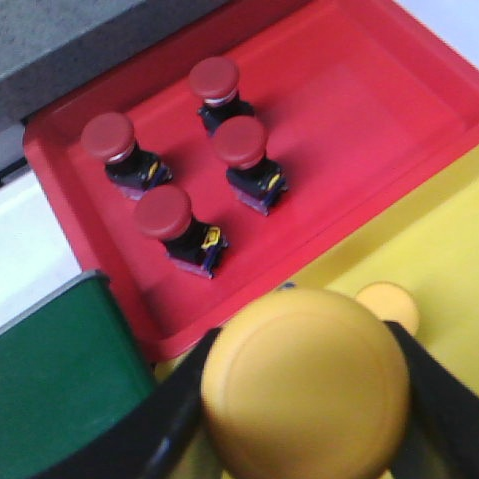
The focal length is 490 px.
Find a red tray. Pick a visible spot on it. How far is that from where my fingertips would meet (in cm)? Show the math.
Where the fingertips would meet: pixel (311, 363), depth ≈ 11.7 cm
Red tray: pixel (367, 104), depth ≈ 42.0 cm
Forward = object depth - fingertip depth = 42.0 - 11.7 = 30.3 cm
Right of the fingertips ≈ 5.5 cm
Down from the fingertips ≈ -13.7 cm
Distance = sqrt(forward^2 + right^2 + down^2) = sqrt(30.3^2 + 5.5^2 + (-13.7)^2) = 33.7 cm
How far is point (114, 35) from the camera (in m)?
0.38
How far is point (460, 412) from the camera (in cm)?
7.7
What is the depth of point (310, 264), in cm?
33.3
